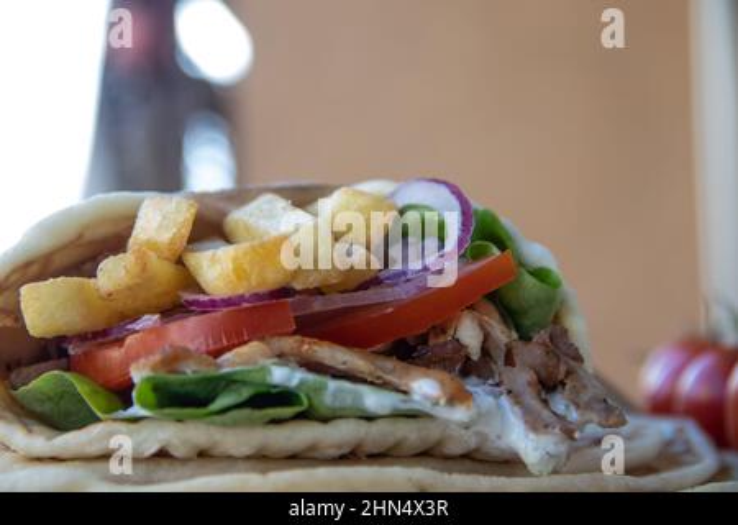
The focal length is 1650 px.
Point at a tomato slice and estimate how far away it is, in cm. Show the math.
Pixel: (184, 335)
Endpoints: (72, 369), (291, 312)
Span in pixels = √((291 − 72)² + (369 − 312)²) = 226 px
Real span ≈ 6.2 cm
Distance from the camera = focal length × real span / span in pixels = 1650 × 6.2 / 226 = 45.3 cm
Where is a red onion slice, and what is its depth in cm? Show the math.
Pixel: (356, 297)
Endpoints: (292, 307), (425, 287)
Span in pixels = √((425 − 292)² + (307 − 287)²) = 134 px
Real span ≈ 3.8 cm
Distance from the camera = focal length × real span / span in pixels = 1650 × 3.8 / 134 = 46.8 cm
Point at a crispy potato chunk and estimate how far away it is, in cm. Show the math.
Pixel: (240, 268)
Endpoints: (189, 269), (292, 269)
Span in pixels = 292 − 189 = 103 px
Real span ≈ 2.9 cm
Distance from the camera = focal length × real span / span in pixels = 1650 × 2.9 / 103 = 46.5 cm
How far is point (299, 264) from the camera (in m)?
0.461
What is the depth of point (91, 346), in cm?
47.6
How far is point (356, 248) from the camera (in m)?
0.469
